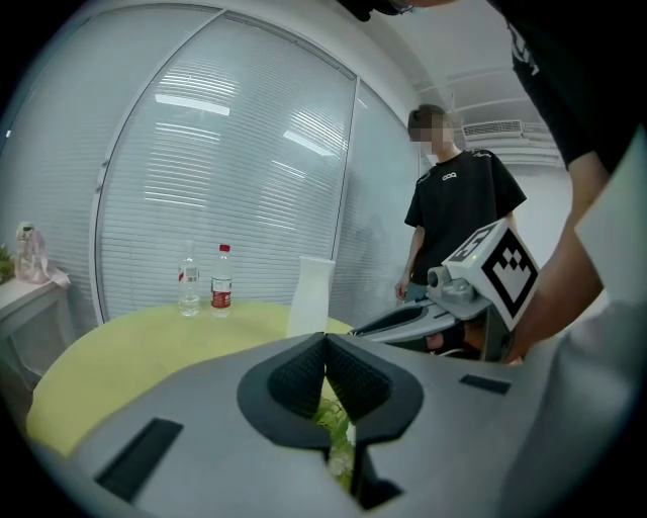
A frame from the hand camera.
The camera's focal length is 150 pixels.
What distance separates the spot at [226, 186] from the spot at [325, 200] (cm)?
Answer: 48 cm or so.
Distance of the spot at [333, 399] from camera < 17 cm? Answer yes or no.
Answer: No.
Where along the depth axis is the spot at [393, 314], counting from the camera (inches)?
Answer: 6 in from the camera.
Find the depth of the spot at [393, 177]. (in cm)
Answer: 114 cm, roughly.
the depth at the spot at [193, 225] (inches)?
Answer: Roughly 18 in from the viewpoint.
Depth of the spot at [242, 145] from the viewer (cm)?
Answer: Estimated at 51 cm.
